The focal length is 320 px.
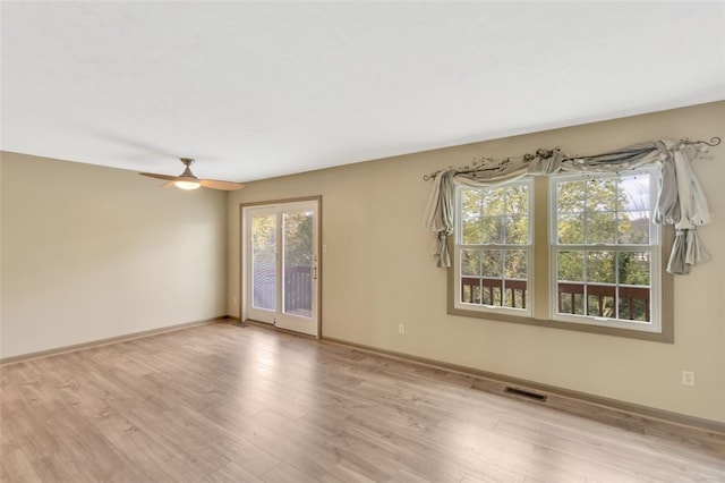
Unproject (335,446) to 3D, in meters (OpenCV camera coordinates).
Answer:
(-0.19, 1.49, 2.32)

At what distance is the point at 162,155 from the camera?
4004 mm

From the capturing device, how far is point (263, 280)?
18.9 ft

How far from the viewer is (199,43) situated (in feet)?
5.71

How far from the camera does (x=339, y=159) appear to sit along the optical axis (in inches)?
169

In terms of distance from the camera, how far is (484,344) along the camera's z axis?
3.49 m

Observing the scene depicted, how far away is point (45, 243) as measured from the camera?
13.7ft

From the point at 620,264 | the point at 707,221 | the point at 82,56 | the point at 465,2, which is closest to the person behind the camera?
the point at 465,2

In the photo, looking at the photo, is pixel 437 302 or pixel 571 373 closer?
pixel 571 373

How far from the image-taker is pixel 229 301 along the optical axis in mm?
6234

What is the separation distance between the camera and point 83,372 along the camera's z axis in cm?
365

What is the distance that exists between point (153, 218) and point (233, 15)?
15.2 ft

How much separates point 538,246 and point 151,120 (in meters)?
3.86

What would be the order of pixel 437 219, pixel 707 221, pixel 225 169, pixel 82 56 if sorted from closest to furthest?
pixel 82 56, pixel 707 221, pixel 437 219, pixel 225 169

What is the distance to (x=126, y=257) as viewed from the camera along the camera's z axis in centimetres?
486

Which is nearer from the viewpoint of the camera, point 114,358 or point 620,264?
point 620,264

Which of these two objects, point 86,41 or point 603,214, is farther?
point 603,214

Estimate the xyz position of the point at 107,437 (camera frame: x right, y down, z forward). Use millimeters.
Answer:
(-1943, 1486, 2426)

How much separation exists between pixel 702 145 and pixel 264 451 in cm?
409

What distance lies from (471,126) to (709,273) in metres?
2.23

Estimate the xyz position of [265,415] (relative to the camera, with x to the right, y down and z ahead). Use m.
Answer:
(-0.83, 1.49, 2.72)

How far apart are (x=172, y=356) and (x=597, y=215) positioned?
512 centimetres

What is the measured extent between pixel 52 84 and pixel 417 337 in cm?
401
